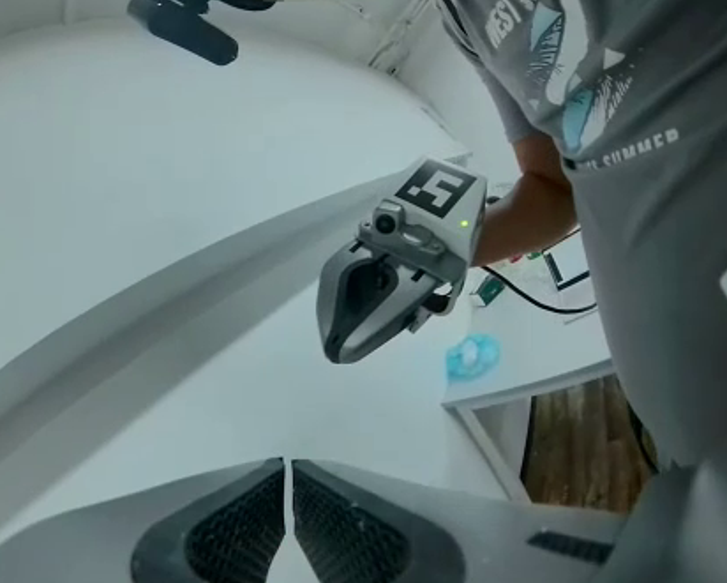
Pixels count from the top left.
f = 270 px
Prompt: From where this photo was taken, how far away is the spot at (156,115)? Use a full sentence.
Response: The camera's distance to the spot at (156,115) comes out to 47.5 centimetres.

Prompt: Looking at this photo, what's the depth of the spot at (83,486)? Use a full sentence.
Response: From the lens, the spot at (83,486) is about 18.8 centimetres away.

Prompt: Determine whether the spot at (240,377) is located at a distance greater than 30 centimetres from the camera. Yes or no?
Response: Yes

